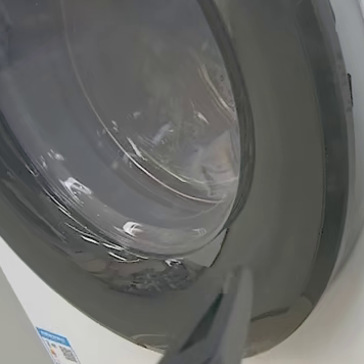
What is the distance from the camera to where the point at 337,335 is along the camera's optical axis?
0.388 m

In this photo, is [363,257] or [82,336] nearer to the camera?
[363,257]

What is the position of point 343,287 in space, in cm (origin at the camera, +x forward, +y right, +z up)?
(36.0, 11.7, -7.9)

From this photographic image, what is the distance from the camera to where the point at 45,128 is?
537 mm

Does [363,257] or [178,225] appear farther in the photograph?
[178,225]

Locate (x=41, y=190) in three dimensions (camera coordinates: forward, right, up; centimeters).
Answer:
(53.8, -12.8, -0.8)

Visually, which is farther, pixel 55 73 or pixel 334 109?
pixel 55 73

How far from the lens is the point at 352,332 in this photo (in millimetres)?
376

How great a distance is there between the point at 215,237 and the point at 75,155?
18.6 cm

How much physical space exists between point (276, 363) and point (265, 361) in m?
0.012

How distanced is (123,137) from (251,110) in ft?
0.807

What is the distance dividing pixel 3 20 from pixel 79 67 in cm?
6.9

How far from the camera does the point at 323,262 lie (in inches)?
11.95

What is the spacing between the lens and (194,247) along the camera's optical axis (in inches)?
17.47

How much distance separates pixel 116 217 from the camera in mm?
520

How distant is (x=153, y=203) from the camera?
0.516 metres

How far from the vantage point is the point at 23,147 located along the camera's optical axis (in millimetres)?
538

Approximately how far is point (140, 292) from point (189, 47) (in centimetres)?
21.5

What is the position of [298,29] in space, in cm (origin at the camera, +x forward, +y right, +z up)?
(24.1, 5.4, 7.4)

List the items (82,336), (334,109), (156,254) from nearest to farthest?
1. (334,109)
2. (156,254)
3. (82,336)

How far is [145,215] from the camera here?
1.687 feet

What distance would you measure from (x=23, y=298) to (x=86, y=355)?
0.107 metres

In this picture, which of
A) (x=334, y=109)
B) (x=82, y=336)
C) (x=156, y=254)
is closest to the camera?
(x=334, y=109)
